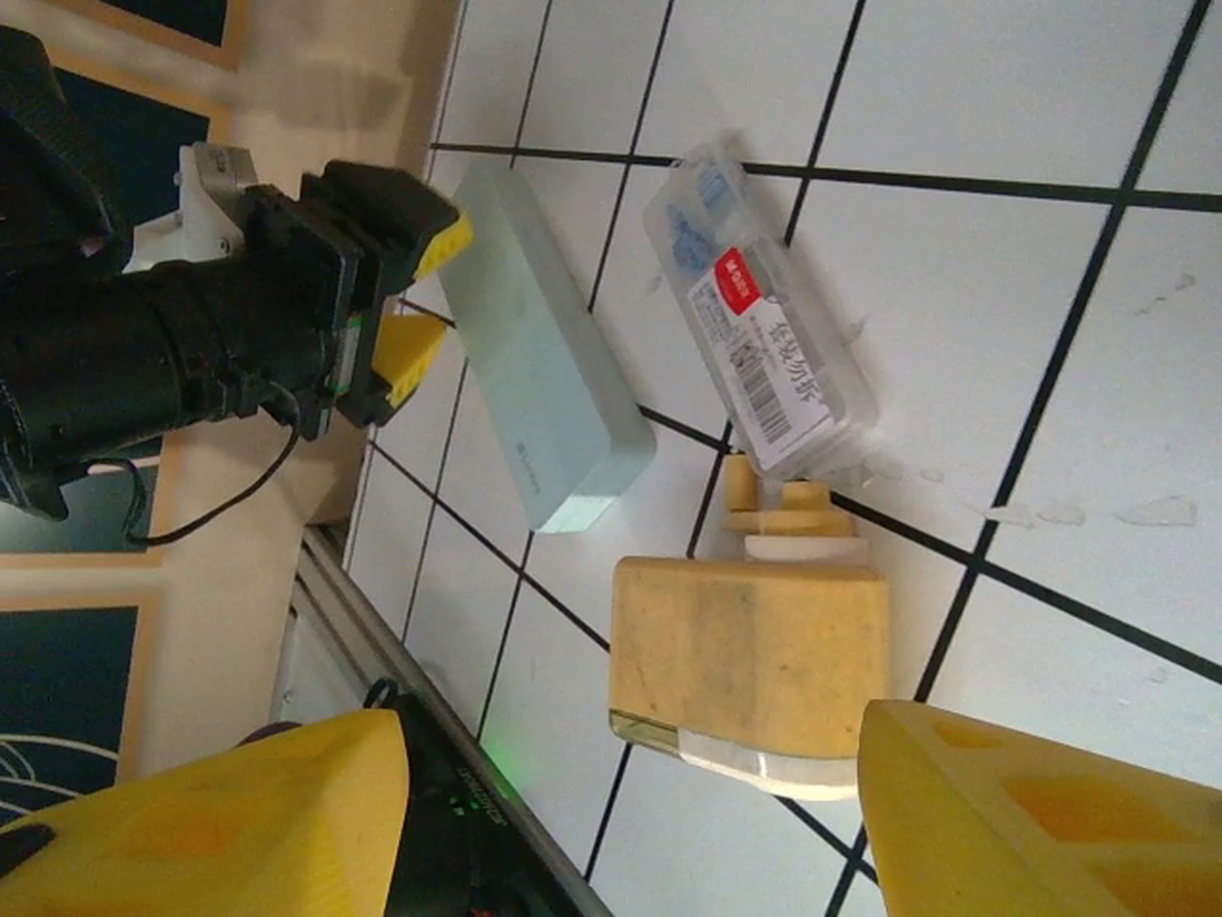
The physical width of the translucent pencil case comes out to 4.5 centimetres.
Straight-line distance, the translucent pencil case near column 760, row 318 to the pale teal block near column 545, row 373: 11.1 centimetres.
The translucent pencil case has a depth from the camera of 24.8 centimetres.
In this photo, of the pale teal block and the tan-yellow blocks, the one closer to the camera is the tan-yellow blocks.
